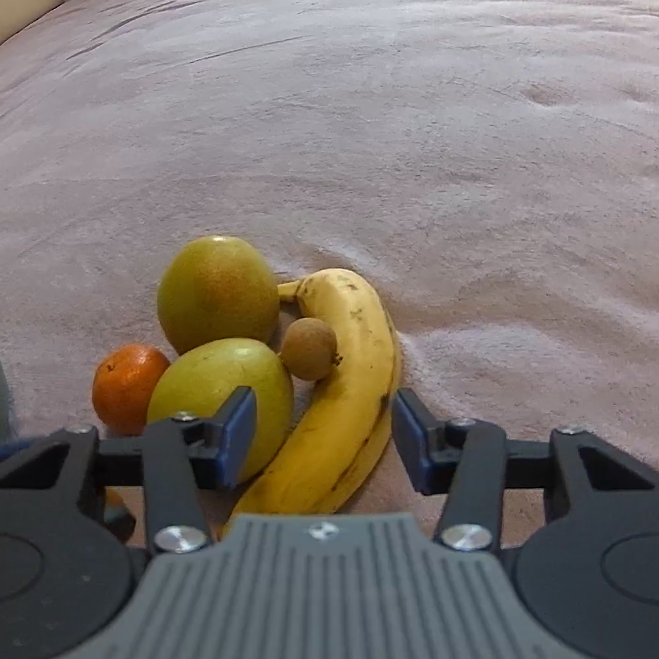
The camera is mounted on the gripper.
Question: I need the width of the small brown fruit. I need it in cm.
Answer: around 2.4cm

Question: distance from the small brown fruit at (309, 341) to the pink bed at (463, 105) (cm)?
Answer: around 28.3cm

